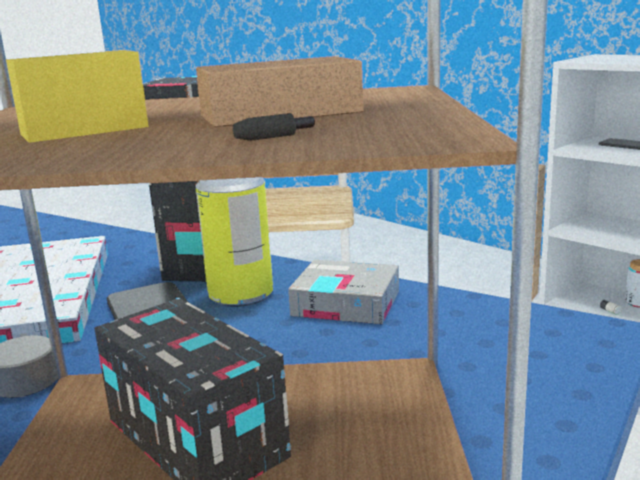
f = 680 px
[request] What distance is the block near [77, 94] from the camera at, in inches? Number only.
[reply] 13.5
[request] Tell me the distance between the camera and the box near [195, 393]. [inches] Number only.
[reply] 14.7
[request] Depth estimate for point [188, 25], please. [inches] Number only.
[reply] 169.3
[request] is point [265, 31] closer than 94 inches to the camera
Write 1 for yes and 0 for no.
[reply] 0
[request] point [166, 435] further than 20 inches from cam
Write 1 for yes and 0 for no.
[reply] 0
[request] please estimate depth for point [145, 260]
[inches] Number only.
[reply] 31.8
